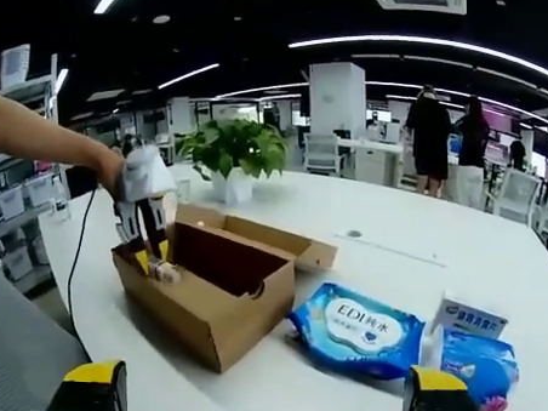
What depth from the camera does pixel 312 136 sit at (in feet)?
11.438

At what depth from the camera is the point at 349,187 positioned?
1.085 metres

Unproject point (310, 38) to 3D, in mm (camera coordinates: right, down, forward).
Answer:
(645, -2926, 3712)

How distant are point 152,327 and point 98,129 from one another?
266.20 inches

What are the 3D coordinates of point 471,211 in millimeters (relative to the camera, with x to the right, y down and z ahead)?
(802, -13, 821)

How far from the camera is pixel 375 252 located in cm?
53.5

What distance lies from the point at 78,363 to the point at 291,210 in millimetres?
697

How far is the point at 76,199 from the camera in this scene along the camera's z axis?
4.113 ft

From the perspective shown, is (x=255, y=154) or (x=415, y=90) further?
(x=415, y=90)

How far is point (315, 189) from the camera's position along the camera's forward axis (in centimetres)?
104.1

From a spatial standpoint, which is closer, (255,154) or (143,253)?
(143,253)

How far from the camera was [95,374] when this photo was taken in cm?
6.6

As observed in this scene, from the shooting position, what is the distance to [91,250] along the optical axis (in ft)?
1.918

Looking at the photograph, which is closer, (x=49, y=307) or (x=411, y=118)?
(x=49, y=307)

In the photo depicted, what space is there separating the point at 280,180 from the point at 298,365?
1.005m

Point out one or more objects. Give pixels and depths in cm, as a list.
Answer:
- bench (352,410): 20.1 cm

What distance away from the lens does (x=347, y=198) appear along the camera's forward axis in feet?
3.051

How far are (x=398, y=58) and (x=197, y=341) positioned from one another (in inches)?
233.07
